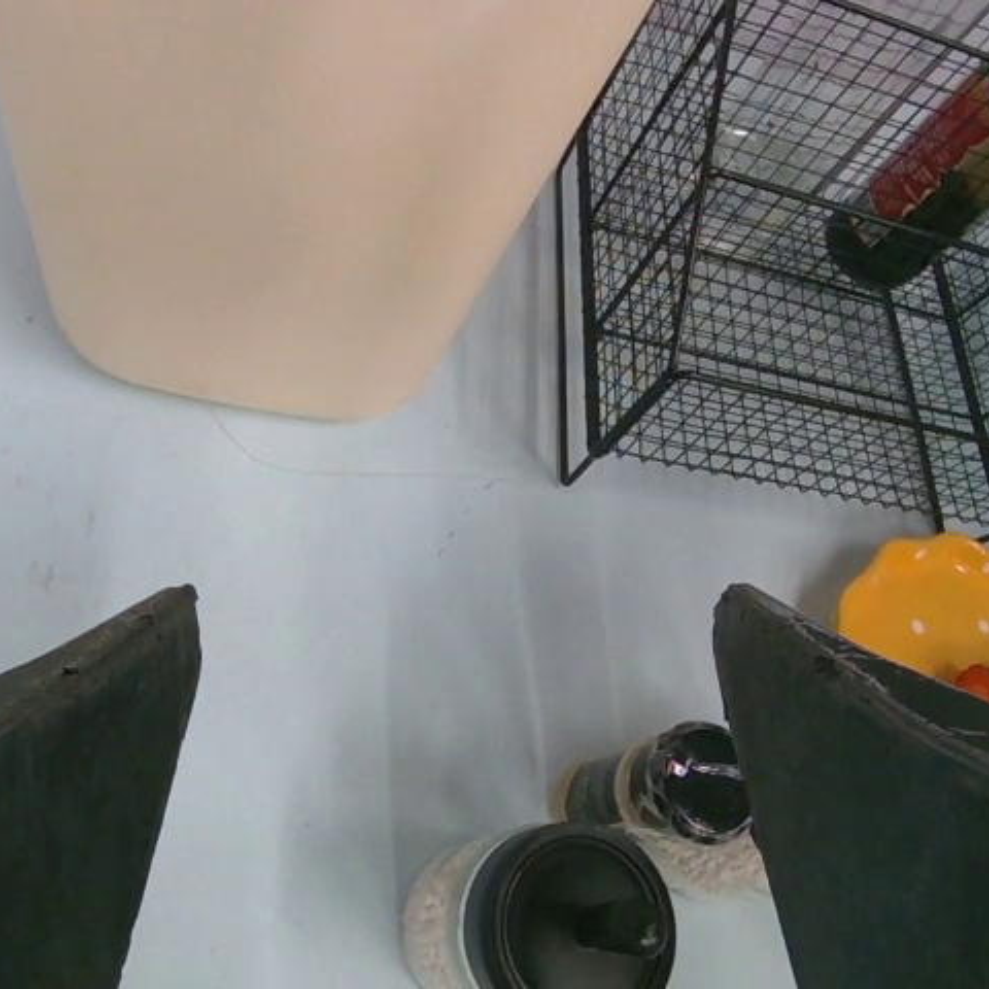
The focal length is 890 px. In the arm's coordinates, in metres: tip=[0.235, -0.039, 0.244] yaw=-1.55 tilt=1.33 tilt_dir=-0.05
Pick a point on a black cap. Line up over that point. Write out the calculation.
Black cap: pixel (569, 917)
Spot straight below the gripper: (293, 795)
Offset right in the picture ≈ 0.072 m
Offset up in the picture ≈ -0.047 m
Picture right, in the arm's axes = (cos(yaw), sin(yaw)) = (cos(-1.55), sin(-1.55)) = (0.021, -1.000)
Picture up, in the arm's axes = (-sin(yaw), cos(yaw)) = (1.000, 0.021)
Move = offset right · picture right + offset up · picture up = 0.072 · (0.021, -1.000) + (-0.047) · (1.000, 0.021) = (-0.045, -0.073) m
New position = tip + move = (0.235, -0.039) + (-0.045, -0.073) = (0.190, -0.112) m
Distance to move = √((-0.045)² + (-0.073)²) = 0.086 m
Already lined up (within 0.02 m)? 0.086 ≥ 0.02, so no
